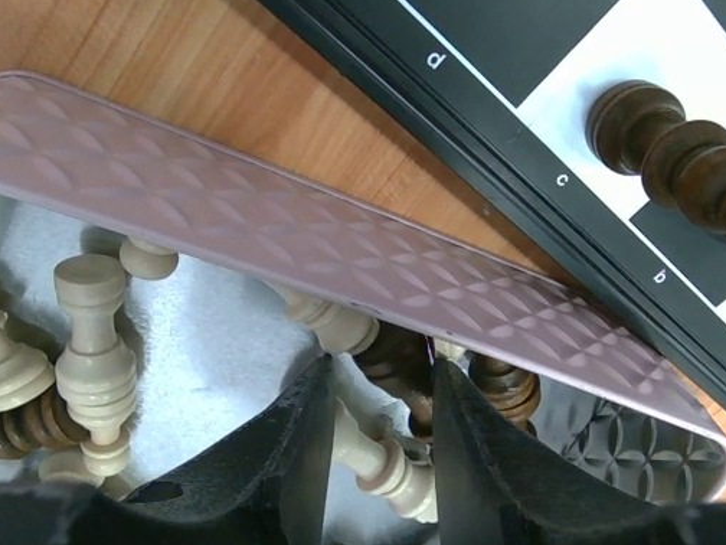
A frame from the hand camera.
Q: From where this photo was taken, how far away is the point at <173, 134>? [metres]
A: roughly 0.129 m
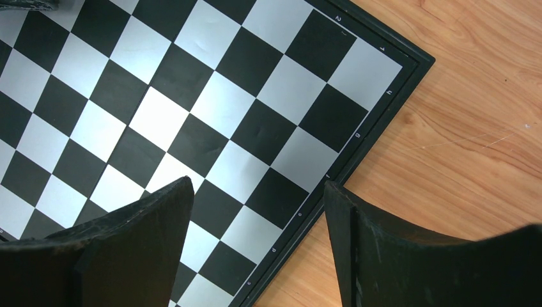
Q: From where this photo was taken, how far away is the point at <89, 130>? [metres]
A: roughly 0.212 m
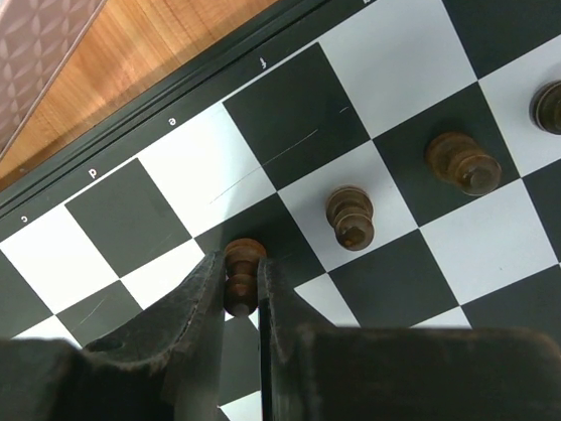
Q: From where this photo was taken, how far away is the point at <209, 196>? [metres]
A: roughly 0.151 m
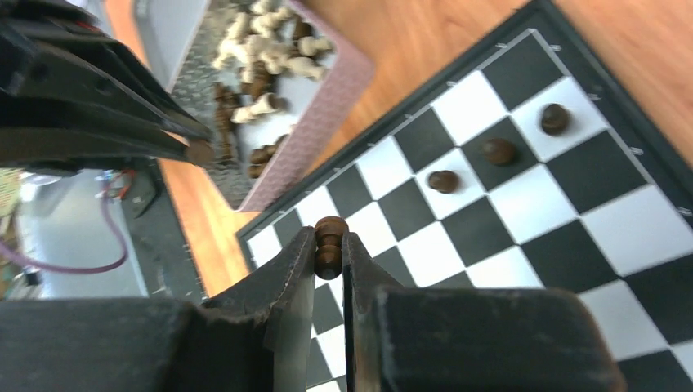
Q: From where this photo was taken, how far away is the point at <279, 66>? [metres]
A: roughly 0.328 m
